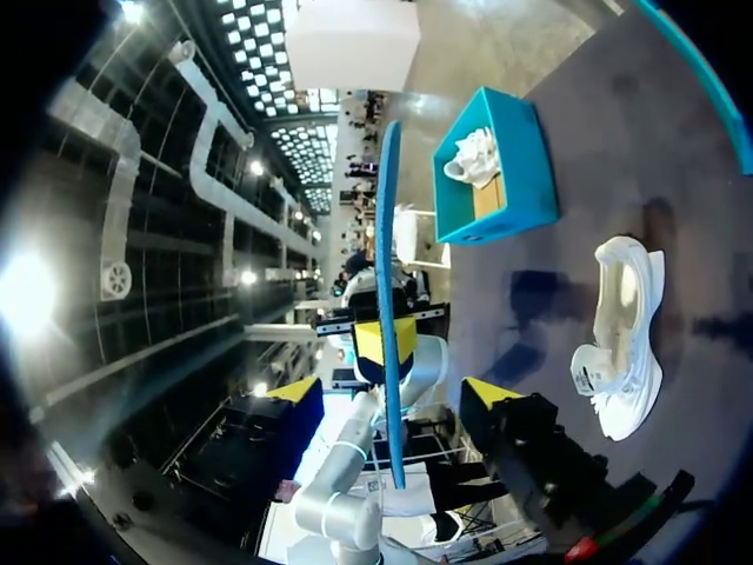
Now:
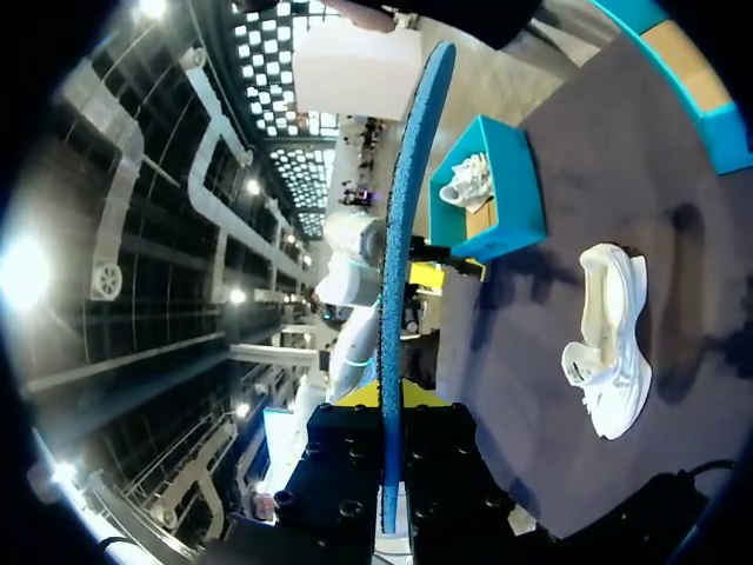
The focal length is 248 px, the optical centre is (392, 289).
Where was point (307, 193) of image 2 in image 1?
[312, 169]
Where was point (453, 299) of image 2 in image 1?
[462, 278]
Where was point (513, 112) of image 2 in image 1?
[518, 81]
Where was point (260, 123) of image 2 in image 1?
[258, 104]
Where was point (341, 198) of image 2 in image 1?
[347, 171]
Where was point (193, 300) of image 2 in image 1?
[204, 286]
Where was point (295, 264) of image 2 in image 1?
[305, 240]
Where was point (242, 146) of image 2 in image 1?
[242, 129]
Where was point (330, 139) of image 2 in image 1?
[331, 114]
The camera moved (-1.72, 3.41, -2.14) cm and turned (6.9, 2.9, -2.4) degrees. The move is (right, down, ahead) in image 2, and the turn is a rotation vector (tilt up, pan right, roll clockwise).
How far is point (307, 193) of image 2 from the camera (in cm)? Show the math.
Match in image 1: (312, 169)
Lens distortion: too large to triangulate
Depth by eye ≈ 747.5 cm
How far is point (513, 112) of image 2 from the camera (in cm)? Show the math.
Match in image 1: (518, 81)
Lens distortion: too large to triangulate
Depth by eye ≈ 145.2 cm
